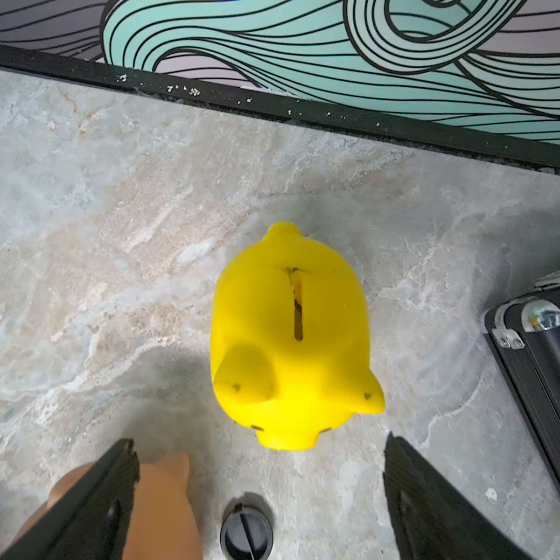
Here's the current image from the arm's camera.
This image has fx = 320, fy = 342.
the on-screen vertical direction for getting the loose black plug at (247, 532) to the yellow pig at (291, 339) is up
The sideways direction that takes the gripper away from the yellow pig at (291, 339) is left.
